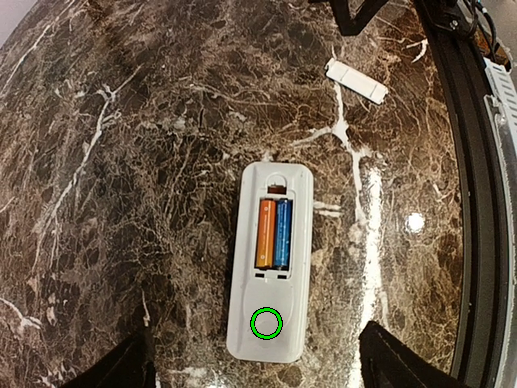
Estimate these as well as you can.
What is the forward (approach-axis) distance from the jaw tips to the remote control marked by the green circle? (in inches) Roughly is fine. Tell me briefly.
2 inches forward.
